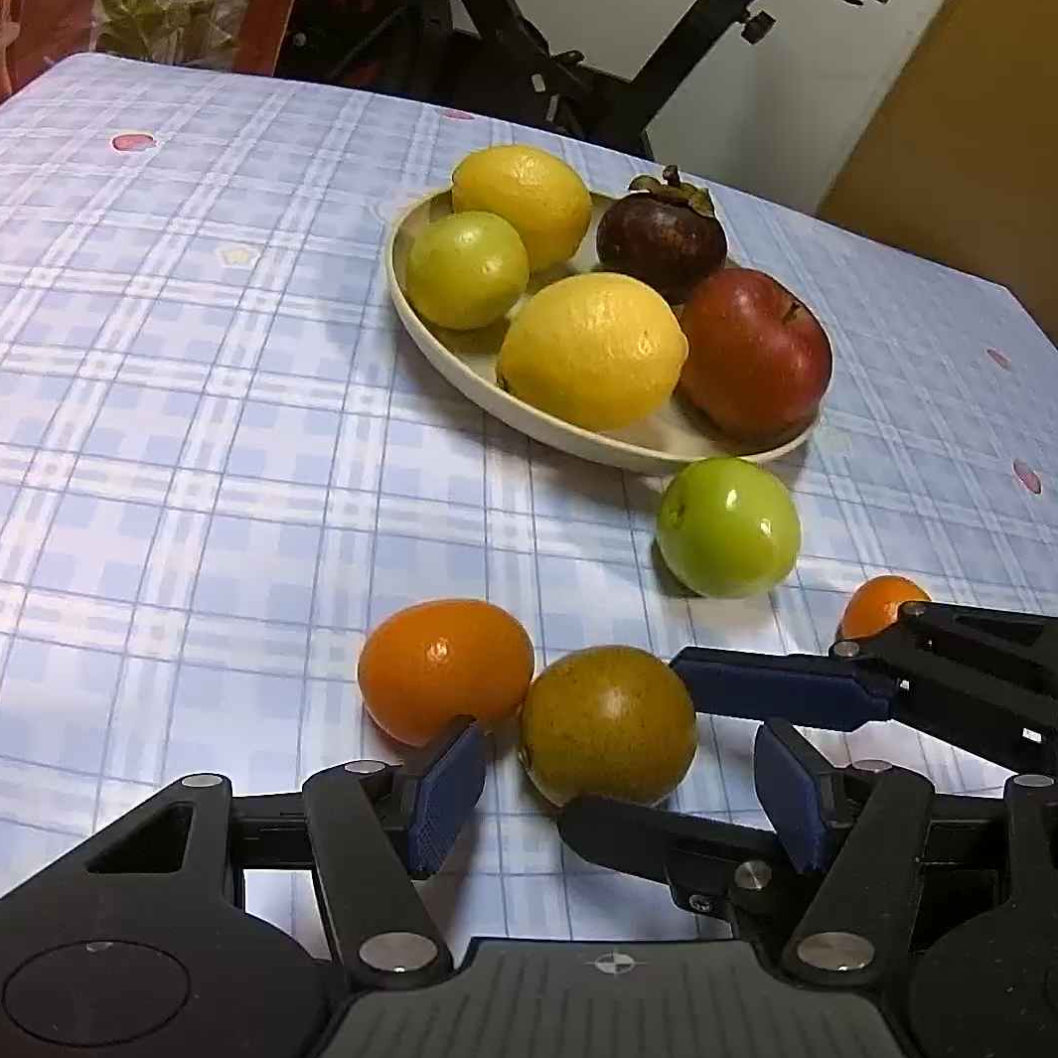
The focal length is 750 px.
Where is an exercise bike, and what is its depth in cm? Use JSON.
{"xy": [531, 36], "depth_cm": 87.7}
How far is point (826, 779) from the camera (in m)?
0.109
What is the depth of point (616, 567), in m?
0.226
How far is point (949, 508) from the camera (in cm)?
33.1
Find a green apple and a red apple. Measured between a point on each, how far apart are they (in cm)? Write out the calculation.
Green apple: at (730, 528), depth ≈ 20.8 cm
Red apple: at (755, 354), depth ≈ 25.4 cm
Gap in the image plane ≈ 6.7 cm
Depth gap = 25.4 − 20.8 = 4.6 cm
Total distance = √(gap in the image plane² + depth gap²) = √(6.7² + 4.6²) = 8.1 cm
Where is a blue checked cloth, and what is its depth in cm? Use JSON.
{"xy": [134, 403], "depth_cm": 18.8}
